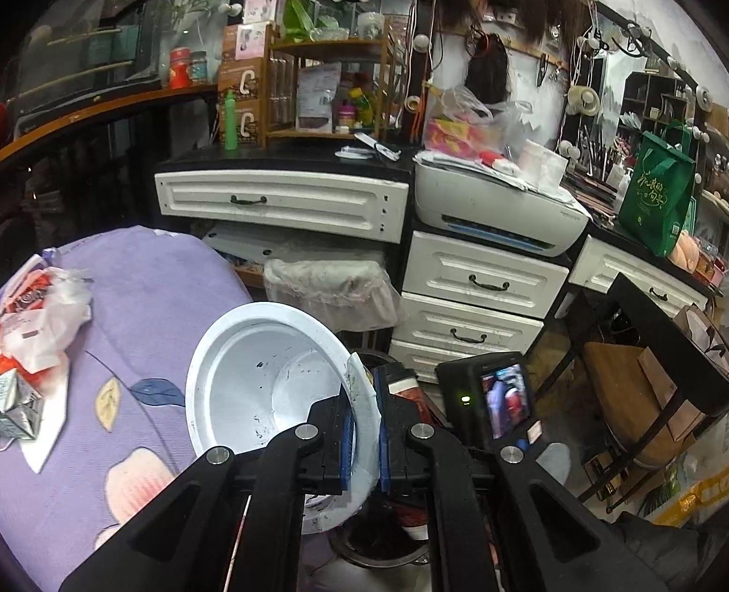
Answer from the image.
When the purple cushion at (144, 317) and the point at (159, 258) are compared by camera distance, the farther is the point at (159, 258).
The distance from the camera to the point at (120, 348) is 7.3 inches.
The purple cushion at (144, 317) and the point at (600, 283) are 37.4 inches apart.
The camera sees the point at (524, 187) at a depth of 19.0 inches.
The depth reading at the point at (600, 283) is 23.6 inches.
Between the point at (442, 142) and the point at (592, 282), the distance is 21.5 inches.
